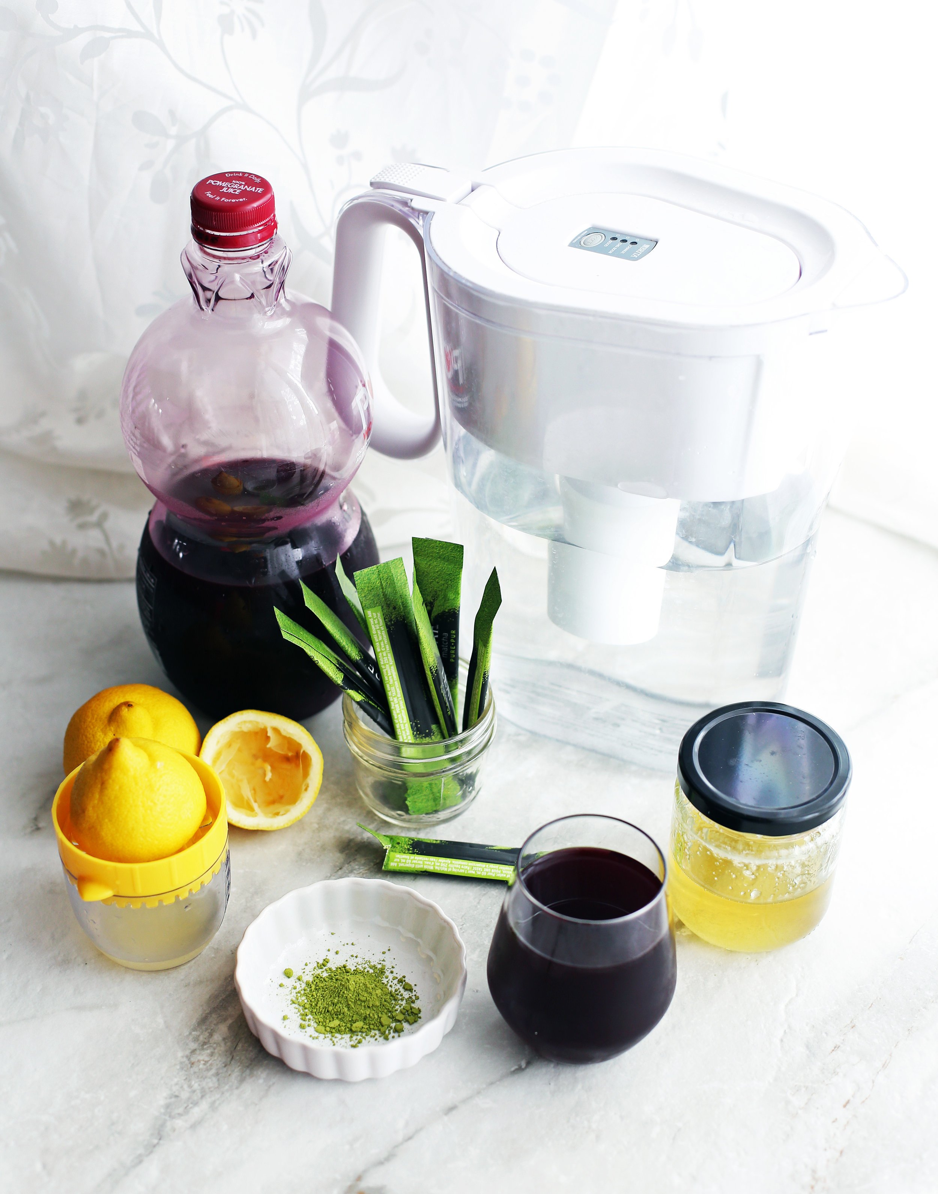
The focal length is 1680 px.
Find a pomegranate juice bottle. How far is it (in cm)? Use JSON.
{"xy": [245, 462], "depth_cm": 84.9}
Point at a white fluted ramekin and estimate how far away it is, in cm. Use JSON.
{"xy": [367, 934], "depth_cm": 81.1}
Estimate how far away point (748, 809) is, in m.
0.746
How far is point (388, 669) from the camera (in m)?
0.833
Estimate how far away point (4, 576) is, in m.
1.044
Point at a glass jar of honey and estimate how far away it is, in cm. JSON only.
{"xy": [757, 825], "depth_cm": 74.6}
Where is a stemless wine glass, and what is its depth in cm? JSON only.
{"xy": [583, 939], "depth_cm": 69.6}
